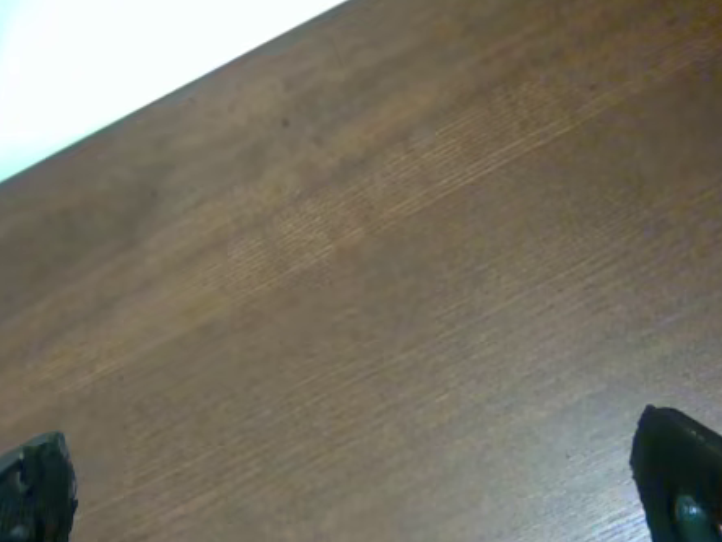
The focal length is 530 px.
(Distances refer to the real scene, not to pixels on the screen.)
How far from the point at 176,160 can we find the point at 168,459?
0.188 meters

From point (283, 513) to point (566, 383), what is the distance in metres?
0.179

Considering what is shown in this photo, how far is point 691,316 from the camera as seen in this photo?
12.40 inches

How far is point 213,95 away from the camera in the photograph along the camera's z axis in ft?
1.127

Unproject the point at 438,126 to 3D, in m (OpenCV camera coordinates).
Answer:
(0.048, -0.092, 0.337)

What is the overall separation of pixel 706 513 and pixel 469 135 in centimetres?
28.2

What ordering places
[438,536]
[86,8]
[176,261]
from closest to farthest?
[86,8], [438,536], [176,261]

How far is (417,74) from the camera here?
342 millimetres

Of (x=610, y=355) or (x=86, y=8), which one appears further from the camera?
(x=610, y=355)

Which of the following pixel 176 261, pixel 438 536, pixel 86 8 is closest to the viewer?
pixel 86 8

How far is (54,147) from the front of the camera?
338 mm

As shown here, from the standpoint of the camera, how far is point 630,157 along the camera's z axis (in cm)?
33.1

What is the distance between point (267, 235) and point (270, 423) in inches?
4.51

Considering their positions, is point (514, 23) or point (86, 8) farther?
point (514, 23)

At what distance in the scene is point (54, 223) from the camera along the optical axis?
33.3 cm

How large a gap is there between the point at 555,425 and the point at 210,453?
20.1cm

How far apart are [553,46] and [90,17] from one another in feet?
0.904

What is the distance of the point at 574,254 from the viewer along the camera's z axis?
322 millimetres

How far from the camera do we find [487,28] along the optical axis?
346 millimetres

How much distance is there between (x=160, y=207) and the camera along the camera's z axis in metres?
0.333

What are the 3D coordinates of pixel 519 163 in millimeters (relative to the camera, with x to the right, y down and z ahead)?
(97, -66, 332)

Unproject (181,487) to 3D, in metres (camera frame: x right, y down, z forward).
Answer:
(-0.107, 0.128, 0.306)

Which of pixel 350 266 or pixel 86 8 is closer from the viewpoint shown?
pixel 86 8
